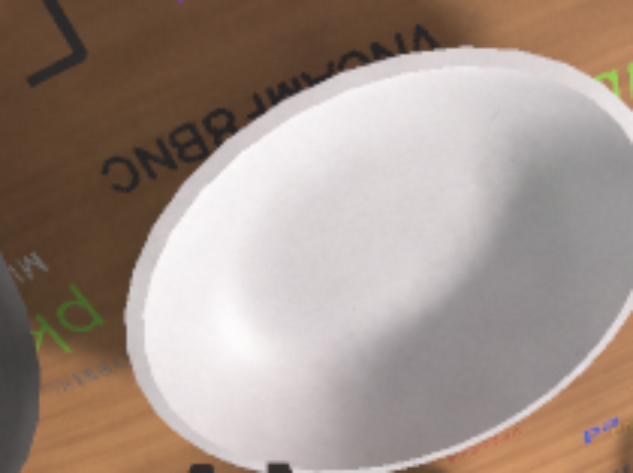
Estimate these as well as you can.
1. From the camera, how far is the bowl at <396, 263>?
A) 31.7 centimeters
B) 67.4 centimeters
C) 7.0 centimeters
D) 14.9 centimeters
D)
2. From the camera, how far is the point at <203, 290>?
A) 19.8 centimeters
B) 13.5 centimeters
B)
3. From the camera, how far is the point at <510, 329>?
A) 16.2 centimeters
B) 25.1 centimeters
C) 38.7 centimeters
A)
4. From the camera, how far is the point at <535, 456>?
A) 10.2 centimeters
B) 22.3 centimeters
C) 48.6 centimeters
B)
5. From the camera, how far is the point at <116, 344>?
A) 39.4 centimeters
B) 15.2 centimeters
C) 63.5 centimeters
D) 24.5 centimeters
B)
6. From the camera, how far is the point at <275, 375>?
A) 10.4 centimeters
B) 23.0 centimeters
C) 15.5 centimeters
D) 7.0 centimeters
C)
